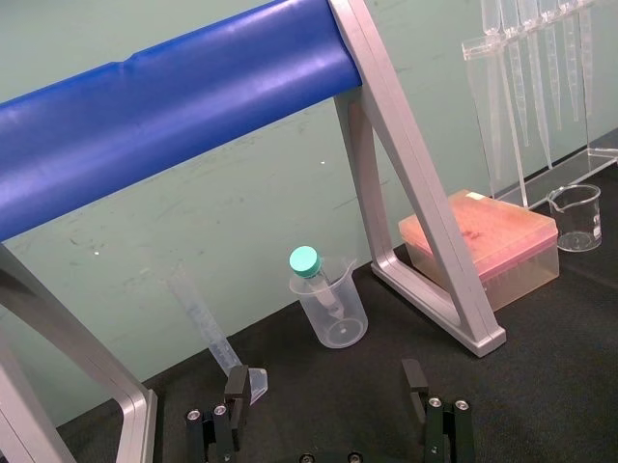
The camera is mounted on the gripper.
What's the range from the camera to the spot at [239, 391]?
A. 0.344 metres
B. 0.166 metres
B
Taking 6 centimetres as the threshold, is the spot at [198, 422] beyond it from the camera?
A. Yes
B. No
A
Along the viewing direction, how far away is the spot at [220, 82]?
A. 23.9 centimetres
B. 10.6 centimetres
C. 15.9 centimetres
A
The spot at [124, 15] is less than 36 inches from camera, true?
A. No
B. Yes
B
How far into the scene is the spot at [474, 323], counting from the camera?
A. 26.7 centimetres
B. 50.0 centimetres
A
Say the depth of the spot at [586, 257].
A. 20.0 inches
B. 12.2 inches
B
